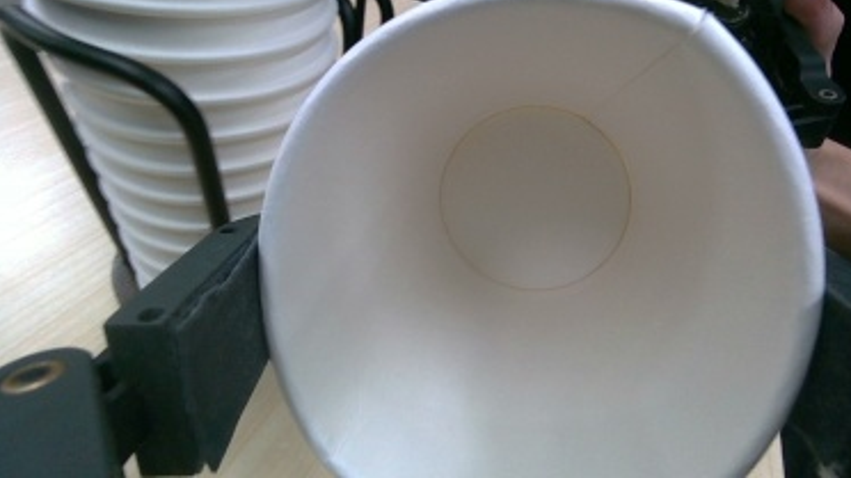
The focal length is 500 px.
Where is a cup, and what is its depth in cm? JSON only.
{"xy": [534, 227], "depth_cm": 10.7}
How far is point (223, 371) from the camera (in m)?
0.067
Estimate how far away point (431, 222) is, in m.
0.108
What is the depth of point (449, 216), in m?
0.112
